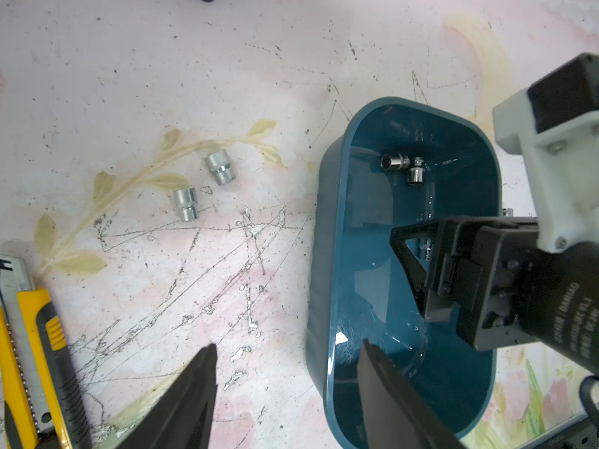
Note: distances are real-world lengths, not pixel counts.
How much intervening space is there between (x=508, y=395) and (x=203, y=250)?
414 millimetres

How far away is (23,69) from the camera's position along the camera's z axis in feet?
0.52

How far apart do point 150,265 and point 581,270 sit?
0.26 metres

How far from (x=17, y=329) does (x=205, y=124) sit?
17.5cm

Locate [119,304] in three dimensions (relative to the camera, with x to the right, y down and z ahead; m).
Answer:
(-0.131, 0.054, 0.179)

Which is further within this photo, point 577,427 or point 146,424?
point 577,427

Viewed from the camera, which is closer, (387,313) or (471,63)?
(387,313)

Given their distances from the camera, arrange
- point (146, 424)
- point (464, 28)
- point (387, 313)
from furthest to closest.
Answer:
1. point (464, 28)
2. point (387, 313)
3. point (146, 424)

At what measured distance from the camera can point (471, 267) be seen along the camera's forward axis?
0.489ft

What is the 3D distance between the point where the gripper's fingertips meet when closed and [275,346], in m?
0.14

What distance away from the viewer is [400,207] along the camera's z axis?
0.27m

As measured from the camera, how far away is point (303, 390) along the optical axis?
233mm

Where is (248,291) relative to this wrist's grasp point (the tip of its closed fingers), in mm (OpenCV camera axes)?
(-40, 5, 118)

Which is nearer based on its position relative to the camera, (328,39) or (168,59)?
(168,59)

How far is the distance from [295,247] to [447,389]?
0.19 m

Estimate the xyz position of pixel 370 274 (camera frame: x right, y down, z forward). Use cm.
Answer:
(7.0, 4.7, 25.7)

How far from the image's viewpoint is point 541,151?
142 millimetres

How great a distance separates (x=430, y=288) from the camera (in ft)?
0.55

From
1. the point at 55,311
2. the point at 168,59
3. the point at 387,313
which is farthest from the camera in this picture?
the point at 387,313

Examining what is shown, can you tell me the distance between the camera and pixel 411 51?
0.931ft

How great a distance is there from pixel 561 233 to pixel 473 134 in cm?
11.8

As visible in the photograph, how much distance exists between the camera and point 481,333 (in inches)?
5.83

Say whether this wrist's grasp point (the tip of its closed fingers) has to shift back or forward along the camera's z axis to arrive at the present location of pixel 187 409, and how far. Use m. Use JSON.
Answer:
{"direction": "back", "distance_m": 0.024}

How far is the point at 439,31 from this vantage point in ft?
0.99

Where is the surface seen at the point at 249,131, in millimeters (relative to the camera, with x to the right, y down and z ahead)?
(-44, -75, 215)

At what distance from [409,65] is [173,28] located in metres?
0.24

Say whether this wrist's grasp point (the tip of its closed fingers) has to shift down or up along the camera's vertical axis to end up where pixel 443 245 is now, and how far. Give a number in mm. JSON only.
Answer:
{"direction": "up", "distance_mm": 36}
